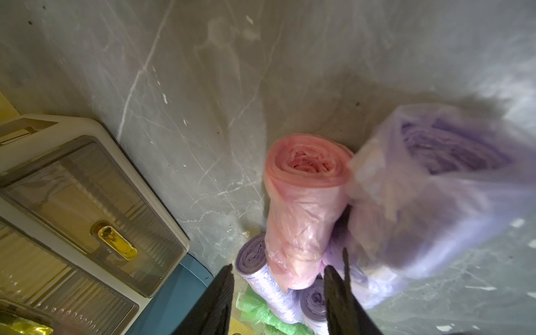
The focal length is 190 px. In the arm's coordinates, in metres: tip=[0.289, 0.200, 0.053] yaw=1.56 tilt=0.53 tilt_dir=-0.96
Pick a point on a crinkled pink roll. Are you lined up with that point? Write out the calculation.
Crinkled pink roll: at (319, 155)
Going straight down, the gripper lands at: (282, 257)
Gap right in the picture: about 0.004 m
Gap up in the picture: about 0.054 m
Picture right, in the arm's axes = (cos(yaw), sin(yaw)) = (cos(1.56), sin(1.56)) = (0.011, 1.000)
Picture up, in the arm's axes = (-sin(yaw), cos(yaw)) = (-1.000, 0.011)
Move = gap right * picture right + gap up * picture up = 0.004 * (0.011, 1.000) + 0.054 * (-1.000, 0.011) = (-0.054, 0.005) m
New position = tip + move = (0.289, 0.200) + (-0.054, 0.005) = (0.235, 0.205) m
Distance to move = sqrt((-0.054)^2 + 0.005^2) = 0.054 m
Lined up (within 0.02 m)? 0.054 >= 0.02, so no
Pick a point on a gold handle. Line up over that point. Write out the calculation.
Gold handle: at (110, 236)
Going straight down, the gripper lands at: (282, 257)
Gap right in the picture: about -0.175 m
Gap up in the picture: about -0.076 m (measured parallel to the ground, though from here the point appears above the landing spot)
Picture right, in the arm's axes = (cos(yaw), sin(yaw)) = (cos(1.56), sin(1.56)) = (0.011, 1.000)
Picture up, in the arm's axes = (-sin(yaw), cos(yaw)) = (-1.000, 0.011)
Move = gap right * picture right + gap up * picture up = -0.175 * (0.011, 1.000) + (-0.076) * (-1.000, 0.011) = (0.074, -0.176) m
New position = tip + move = (0.289, 0.200) + (0.074, -0.176) = (0.363, 0.024) m
Distance to move = sqrt(0.074^2 + (-0.176)^2) = 0.191 m
Lined up before the move (within 0.02 m)? 0.191 >= 0.02, so no
